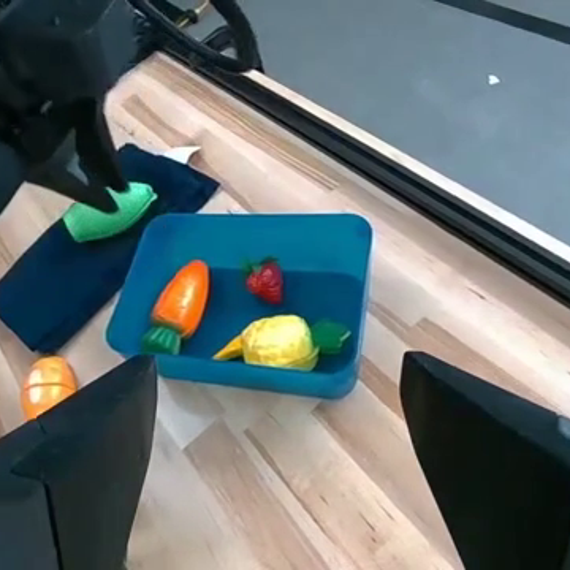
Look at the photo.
Q1. Is the direct distance between the carrot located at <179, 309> and the gripper's fingertips over 200 mm? Answer in JSON.
A1. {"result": true}

Q2. so is the strawberry located at <263, 282> more than 700 mm from the fingertips in a straight line or what? Answer in JSON.
A2. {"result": false}

